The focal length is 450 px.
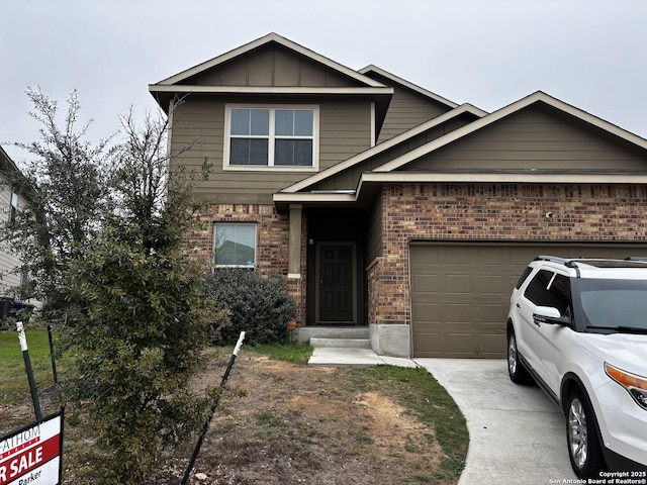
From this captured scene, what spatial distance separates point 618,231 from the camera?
8727 mm

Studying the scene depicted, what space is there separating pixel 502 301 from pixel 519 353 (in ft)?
8.62

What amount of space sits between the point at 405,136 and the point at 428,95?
4.28 metres

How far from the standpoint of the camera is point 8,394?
19.4ft

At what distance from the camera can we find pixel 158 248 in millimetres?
3186

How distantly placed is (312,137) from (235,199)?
8.55ft

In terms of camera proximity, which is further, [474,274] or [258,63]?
[258,63]

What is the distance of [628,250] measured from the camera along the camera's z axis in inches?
347

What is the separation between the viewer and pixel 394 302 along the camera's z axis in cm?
855

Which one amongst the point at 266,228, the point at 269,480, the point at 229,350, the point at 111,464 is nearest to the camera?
the point at 111,464

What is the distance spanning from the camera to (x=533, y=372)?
5.41 m

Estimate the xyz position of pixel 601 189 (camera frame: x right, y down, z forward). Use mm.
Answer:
(5420, -1037, 8836)

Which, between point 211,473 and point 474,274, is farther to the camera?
point 474,274

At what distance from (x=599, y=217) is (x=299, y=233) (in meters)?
6.19

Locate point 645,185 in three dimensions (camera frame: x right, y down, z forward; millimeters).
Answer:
(6244, -1108, 8773)

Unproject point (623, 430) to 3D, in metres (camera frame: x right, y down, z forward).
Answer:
(2.15, 1.35, 3.24)

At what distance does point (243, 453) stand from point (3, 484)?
2234 mm

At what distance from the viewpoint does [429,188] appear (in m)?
8.88

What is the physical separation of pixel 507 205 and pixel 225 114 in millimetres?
7317

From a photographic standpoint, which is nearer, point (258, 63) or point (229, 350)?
point (229, 350)

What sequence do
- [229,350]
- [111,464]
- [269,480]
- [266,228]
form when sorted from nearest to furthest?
1. [111,464]
2. [269,480]
3. [229,350]
4. [266,228]

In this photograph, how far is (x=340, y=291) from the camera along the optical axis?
12.3 metres

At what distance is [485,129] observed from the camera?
9367mm
